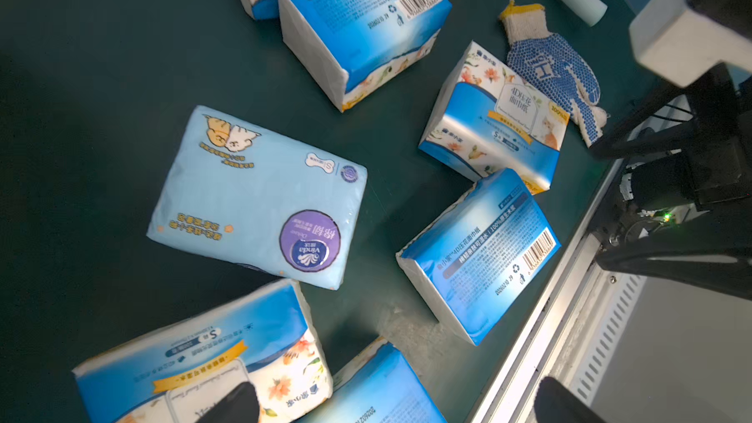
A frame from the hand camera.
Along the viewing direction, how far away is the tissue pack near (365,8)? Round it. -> 24cm
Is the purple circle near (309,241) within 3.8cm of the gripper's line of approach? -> No
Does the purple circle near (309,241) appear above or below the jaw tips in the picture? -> Above
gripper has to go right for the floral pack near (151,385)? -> No
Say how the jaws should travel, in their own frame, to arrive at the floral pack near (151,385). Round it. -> 15cm left; 7cm down; 4cm forward
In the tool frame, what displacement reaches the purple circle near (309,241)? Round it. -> 7cm left; 2cm down; 12cm forward
